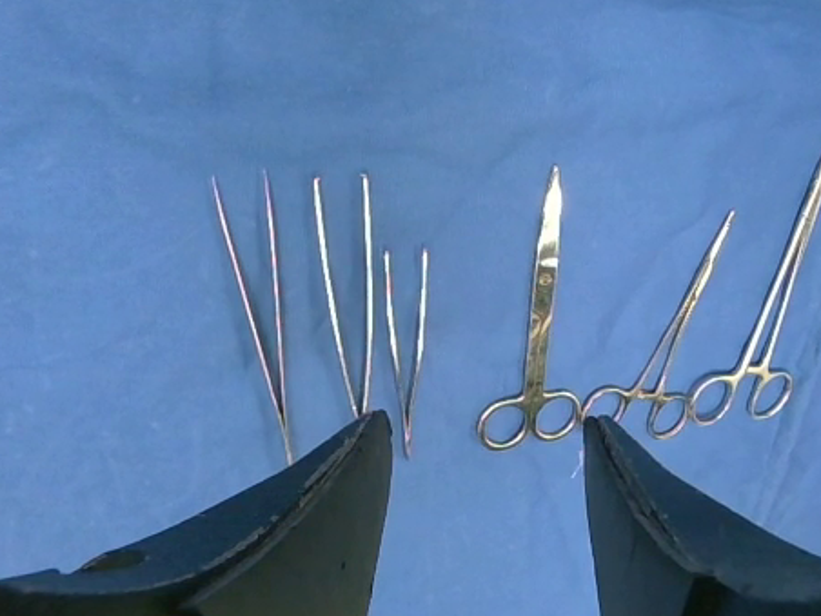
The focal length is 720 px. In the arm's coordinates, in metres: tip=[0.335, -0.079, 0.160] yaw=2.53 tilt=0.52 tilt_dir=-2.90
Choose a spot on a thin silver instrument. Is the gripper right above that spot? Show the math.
Thin silver instrument: pixel (276, 384)
Where the gripper would land: (371, 217)
Gap right in the picture ≈ -0.045 m
Gap up in the picture ≈ -0.065 m
Picture right, in the arm's axes = (cos(yaw), sin(yaw)) = (cos(2.53), sin(2.53)) = (-0.819, 0.574)
Picture up, in the arm's axes = (-sin(yaw), cos(yaw)) = (-0.574, -0.819)
Move = gap right × picture right + gap up × picture up = -0.045 × (-0.819, 0.574) + (-0.065) × (-0.574, -0.819) = (0.074, 0.027) m
Goal = tip + move = (0.335, -0.079) + (0.074, 0.027) = (0.409, -0.052) m
Length of the move = √(0.074² + 0.027²) = 0.079 m
Lined up (within 0.02 m)? 0.079 ≥ 0.02, so no
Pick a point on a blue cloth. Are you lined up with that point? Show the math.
Blue cloth: pixel (672, 51)
Where the gripper would land: (371, 217)
Gap right in the picture ≈ 0.120 m
Gap up in the picture ≈ 0.054 m
Picture right, in the arm's axes = (cos(yaw), sin(yaw)) = (cos(2.53), sin(2.53)) = (-0.819, 0.574)
Picture up, in the arm's axes = (-sin(yaw), cos(yaw)) = (-0.574, -0.819)
Move = gap right × picture right + gap up × picture up = 0.120 × (-0.819, 0.574) + 0.054 × (-0.574, -0.819) = (-0.129, 0.025) m
Goal = tip + move = (0.335, -0.079) + (-0.129, 0.025) = (0.206, -0.054) m
Length of the move = √((-0.129)² + 0.025²) = 0.131 m
Lined up (within 0.02 m)? 0.131 ≥ 0.02, so no
